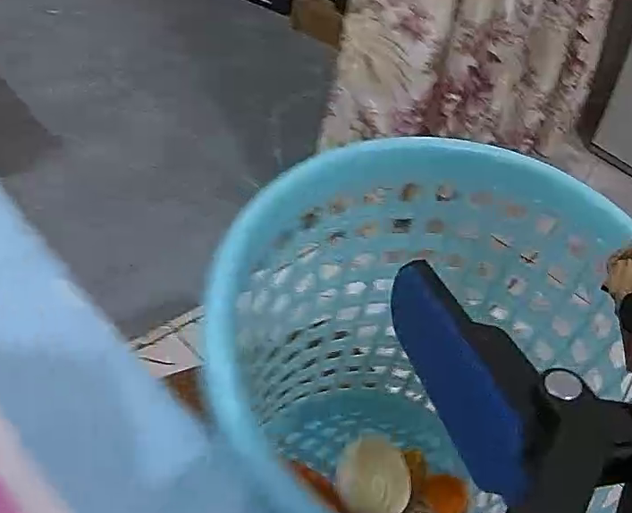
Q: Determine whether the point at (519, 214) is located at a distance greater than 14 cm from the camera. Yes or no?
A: yes
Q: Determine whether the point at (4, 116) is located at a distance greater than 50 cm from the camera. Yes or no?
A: yes
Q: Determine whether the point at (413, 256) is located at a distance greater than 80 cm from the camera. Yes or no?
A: no
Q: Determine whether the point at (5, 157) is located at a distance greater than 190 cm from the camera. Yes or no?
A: no
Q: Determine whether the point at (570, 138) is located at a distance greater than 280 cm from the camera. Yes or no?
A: no
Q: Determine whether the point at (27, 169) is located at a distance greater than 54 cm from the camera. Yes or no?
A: yes
